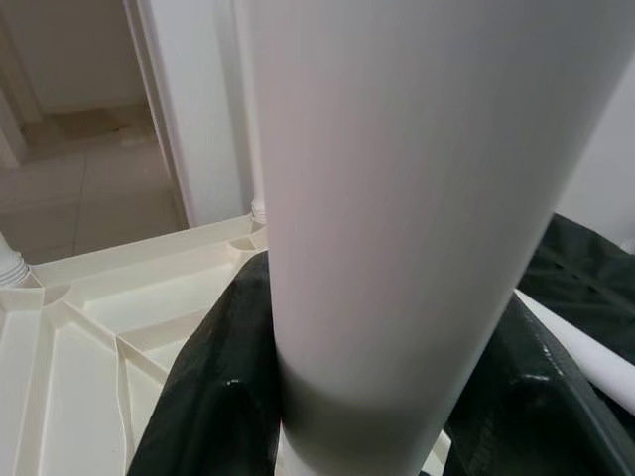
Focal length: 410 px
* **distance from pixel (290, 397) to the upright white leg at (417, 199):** 3.8 cm
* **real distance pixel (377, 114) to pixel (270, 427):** 4.8 cm
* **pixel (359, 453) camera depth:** 6.6 cm
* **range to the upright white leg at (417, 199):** 4.9 cm
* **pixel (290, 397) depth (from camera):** 6.4 cm
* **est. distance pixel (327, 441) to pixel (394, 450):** 1.1 cm
